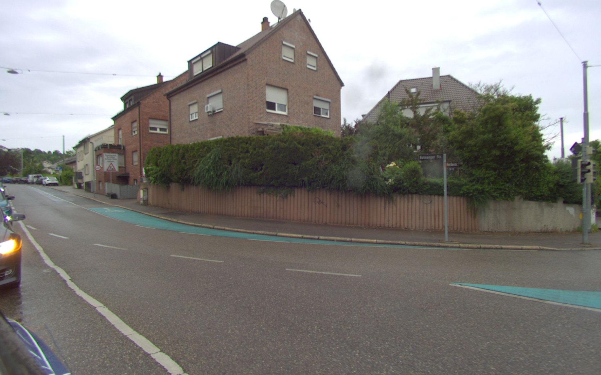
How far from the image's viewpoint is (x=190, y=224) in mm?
14347

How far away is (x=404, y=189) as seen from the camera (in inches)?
580

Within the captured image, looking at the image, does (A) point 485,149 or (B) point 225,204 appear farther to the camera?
(B) point 225,204

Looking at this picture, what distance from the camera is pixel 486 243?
10996 millimetres

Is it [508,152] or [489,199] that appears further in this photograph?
[489,199]

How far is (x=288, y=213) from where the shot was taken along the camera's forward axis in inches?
613

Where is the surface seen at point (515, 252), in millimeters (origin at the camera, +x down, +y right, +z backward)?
(1869, 6403, -9817)

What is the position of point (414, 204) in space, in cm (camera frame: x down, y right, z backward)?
(74, 510, -1477)

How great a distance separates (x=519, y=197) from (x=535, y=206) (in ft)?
3.65

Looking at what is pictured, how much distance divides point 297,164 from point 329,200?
2.21m

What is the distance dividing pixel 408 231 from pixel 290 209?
5.38m

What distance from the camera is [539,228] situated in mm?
15765

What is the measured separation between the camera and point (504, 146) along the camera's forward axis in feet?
45.5

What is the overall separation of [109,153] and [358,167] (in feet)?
95.3

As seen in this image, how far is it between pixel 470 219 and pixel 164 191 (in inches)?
689

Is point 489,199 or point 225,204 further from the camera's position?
point 225,204

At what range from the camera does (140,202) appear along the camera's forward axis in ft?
78.1

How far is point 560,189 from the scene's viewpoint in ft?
53.4

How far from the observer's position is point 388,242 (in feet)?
35.2

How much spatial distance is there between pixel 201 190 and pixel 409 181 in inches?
426

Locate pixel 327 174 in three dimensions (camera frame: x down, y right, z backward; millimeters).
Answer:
(-555, 1183, -14687)

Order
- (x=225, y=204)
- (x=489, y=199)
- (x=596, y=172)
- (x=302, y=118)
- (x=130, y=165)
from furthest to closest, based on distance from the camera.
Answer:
1. (x=130, y=165)
2. (x=302, y=118)
3. (x=225, y=204)
4. (x=489, y=199)
5. (x=596, y=172)

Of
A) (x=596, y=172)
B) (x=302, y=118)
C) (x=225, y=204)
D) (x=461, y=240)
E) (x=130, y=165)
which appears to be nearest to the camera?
(x=461, y=240)
